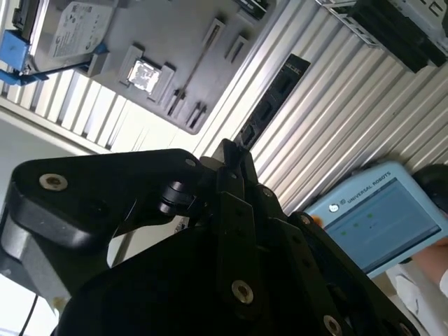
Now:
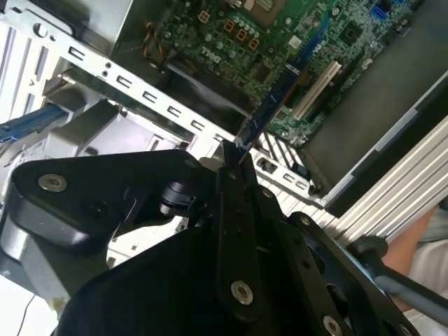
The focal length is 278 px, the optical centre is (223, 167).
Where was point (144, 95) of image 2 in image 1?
out of view
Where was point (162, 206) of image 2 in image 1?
on the gripper
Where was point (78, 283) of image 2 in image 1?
on the gripper
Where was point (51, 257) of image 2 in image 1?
on the gripper
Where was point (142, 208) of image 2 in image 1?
on the gripper
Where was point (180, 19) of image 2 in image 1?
out of view
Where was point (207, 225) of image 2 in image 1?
on the gripper
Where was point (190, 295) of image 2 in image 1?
on the gripper
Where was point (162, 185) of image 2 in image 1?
on the gripper
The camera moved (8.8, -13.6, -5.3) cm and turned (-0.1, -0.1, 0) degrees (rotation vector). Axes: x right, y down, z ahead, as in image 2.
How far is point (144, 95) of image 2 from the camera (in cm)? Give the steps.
In image 1: out of view, so can't triangulate
Depth by eye ≈ 21.9 cm
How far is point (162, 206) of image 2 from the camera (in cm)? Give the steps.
In image 1: it moves with the camera, so can't triangulate
Depth by eye ≈ 10.4 cm
